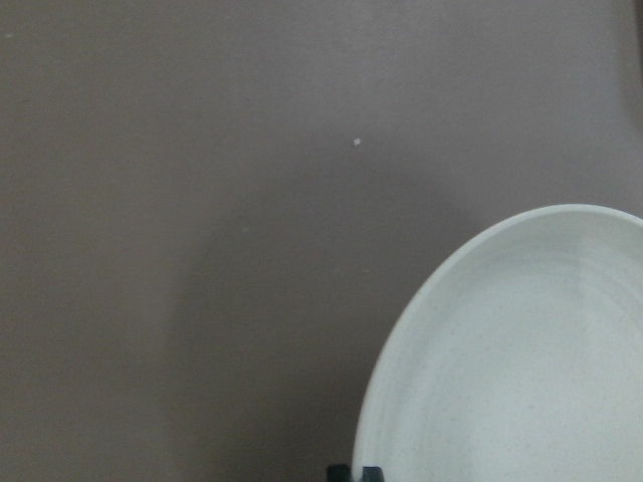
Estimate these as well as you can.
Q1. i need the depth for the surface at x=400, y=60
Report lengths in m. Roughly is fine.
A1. The surface at x=400, y=60 sits about 0.27m away.

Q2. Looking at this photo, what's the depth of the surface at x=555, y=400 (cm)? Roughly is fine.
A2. I'd say 21cm.

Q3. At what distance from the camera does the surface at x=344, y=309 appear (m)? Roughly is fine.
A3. The surface at x=344, y=309 sits about 0.24m away.

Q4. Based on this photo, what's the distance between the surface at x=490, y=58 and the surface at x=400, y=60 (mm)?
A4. It comes to 64mm.

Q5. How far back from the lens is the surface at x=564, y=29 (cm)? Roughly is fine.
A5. The camera is 32cm from the surface at x=564, y=29.

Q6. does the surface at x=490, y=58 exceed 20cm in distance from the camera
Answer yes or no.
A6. Yes.

